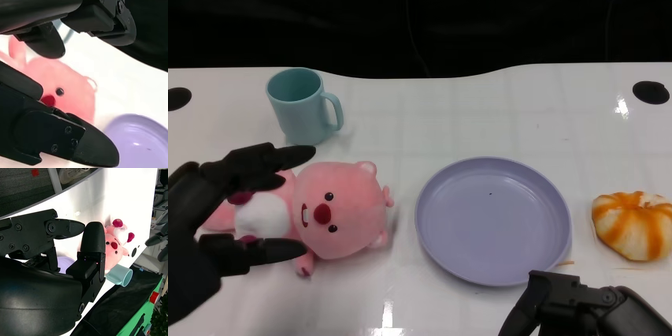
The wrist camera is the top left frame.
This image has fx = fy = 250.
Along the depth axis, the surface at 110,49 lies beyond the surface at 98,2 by 482 mm.
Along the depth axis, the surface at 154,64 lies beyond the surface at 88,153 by 831 mm.
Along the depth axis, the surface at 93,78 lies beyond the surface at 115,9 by 366 mm.
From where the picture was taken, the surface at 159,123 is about 470 mm away.
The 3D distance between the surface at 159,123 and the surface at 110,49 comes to 218 mm.
